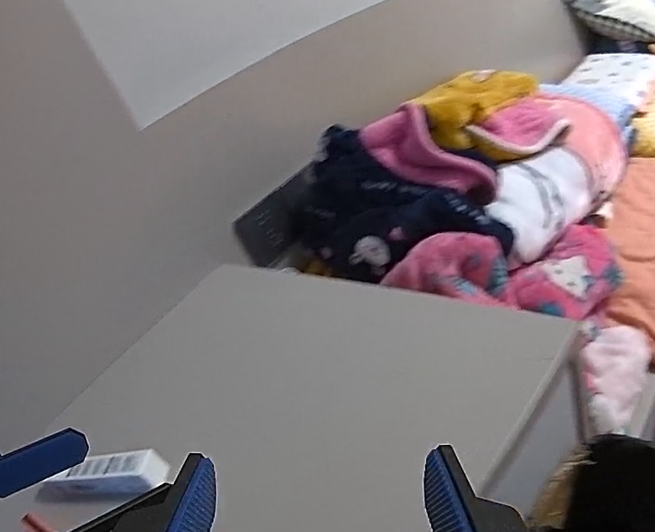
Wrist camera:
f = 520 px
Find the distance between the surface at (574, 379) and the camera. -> around 0.342 m
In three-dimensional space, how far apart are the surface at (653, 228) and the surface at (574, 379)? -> around 0.622 m
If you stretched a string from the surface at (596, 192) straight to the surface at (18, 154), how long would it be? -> around 0.867 m
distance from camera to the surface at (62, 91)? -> around 0.538 m
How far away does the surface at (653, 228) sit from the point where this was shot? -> around 0.789 m
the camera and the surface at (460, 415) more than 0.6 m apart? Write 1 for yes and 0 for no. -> 0
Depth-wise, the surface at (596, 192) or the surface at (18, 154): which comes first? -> the surface at (18, 154)
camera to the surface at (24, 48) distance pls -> around 0.497 m
